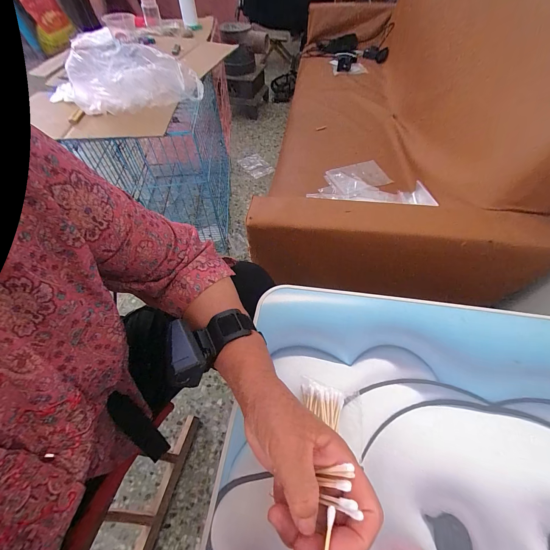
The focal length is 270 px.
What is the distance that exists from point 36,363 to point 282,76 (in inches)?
78.75

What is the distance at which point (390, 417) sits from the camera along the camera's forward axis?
0.285 m

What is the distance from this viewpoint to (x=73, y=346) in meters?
0.251

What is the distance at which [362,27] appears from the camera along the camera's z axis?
58.09 inches

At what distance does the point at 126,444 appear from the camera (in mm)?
382

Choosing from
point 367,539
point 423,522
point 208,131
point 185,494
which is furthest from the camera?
point 208,131

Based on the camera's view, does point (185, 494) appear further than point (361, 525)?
Yes

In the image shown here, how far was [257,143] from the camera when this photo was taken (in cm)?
149.2

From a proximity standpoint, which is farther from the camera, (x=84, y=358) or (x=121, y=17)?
(x=121, y=17)

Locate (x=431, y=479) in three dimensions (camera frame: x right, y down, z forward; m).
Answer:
(0.147, 0.193, 0.253)

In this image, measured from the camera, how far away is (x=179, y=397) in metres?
0.776

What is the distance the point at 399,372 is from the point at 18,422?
366mm

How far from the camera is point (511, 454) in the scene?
26.3 cm

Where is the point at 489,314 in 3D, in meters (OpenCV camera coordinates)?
(0.280, 0.051, 0.352)

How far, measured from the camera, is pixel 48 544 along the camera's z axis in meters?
0.238

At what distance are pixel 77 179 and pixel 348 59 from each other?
156.5cm

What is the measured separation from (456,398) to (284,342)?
19.8 cm

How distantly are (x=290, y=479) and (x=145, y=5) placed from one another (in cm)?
156.0

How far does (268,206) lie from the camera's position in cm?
56.1

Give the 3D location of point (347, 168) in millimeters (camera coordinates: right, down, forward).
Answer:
(242, -354, 893)

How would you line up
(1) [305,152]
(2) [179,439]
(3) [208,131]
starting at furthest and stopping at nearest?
(1) [305,152]
(3) [208,131]
(2) [179,439]

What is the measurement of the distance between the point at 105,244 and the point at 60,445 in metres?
0.185

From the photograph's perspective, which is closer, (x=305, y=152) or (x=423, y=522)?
(x=423, y=522)
